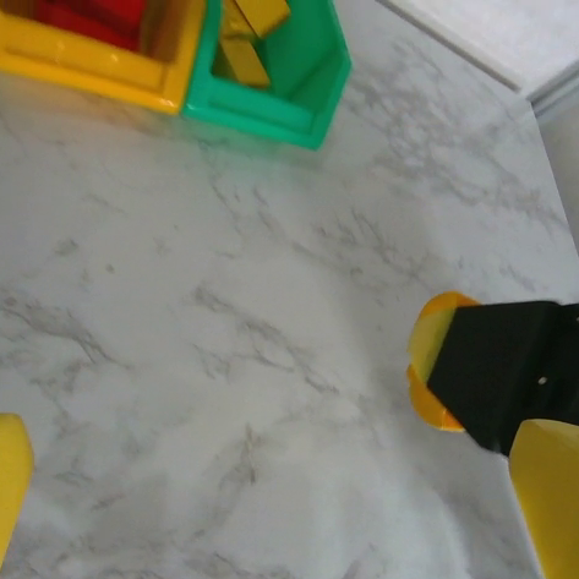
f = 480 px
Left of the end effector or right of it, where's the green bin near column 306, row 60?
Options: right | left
right
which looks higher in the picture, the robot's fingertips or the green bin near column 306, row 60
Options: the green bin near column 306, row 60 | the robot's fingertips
the green bin near column 306, row 60
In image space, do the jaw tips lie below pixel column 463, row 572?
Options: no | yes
no
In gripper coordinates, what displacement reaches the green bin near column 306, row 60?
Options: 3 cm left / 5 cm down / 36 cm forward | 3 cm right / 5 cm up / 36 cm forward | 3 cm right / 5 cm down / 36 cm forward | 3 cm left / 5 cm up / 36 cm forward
3 cm right / 5 cm up / 36 cm forward
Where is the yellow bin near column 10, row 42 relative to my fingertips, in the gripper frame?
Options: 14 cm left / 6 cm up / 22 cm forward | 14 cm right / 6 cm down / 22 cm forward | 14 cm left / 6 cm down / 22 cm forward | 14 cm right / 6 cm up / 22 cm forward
14 cm left / 6 cm up / 22 cm forward
